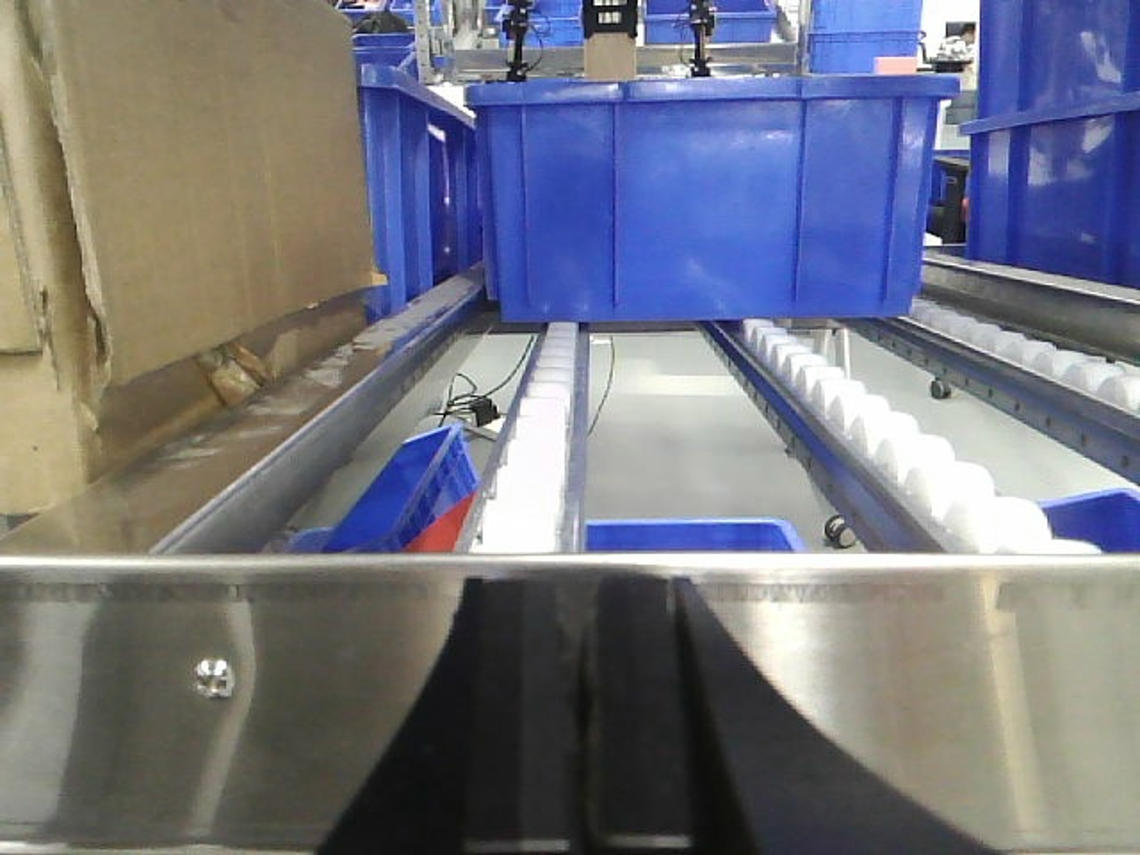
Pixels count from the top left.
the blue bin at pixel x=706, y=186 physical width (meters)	0.177
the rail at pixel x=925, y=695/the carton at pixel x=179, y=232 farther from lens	carton
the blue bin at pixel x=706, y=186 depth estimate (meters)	0.662
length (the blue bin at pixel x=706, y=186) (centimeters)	33.4
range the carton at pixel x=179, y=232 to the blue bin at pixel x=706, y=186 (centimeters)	43.9
